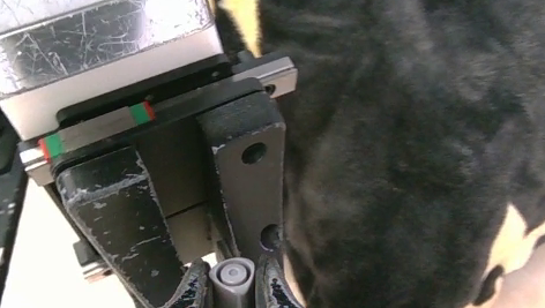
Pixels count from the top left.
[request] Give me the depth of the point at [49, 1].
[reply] 76 mm
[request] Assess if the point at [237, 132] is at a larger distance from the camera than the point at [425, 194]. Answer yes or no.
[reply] no
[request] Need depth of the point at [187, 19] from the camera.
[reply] 85 mm
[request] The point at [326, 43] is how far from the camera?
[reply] 248 mm
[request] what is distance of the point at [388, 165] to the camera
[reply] 230 mm
